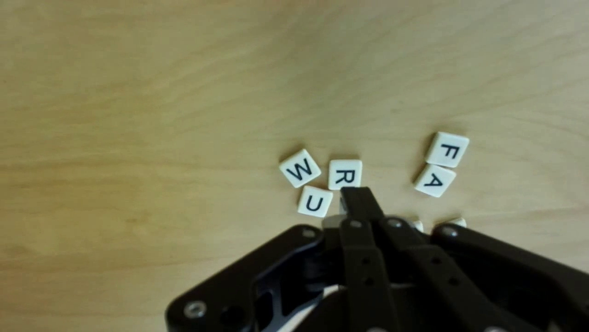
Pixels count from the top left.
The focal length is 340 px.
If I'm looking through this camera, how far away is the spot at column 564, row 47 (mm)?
167 millimetres.

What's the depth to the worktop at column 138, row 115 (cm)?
17.9 centimetres.

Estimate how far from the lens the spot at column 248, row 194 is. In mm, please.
207 millimetres.

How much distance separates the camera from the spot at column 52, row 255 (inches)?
9.0 inches.

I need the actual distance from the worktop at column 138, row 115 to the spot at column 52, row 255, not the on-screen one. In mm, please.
128 millimetres.

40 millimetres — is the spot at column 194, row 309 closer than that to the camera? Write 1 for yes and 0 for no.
0

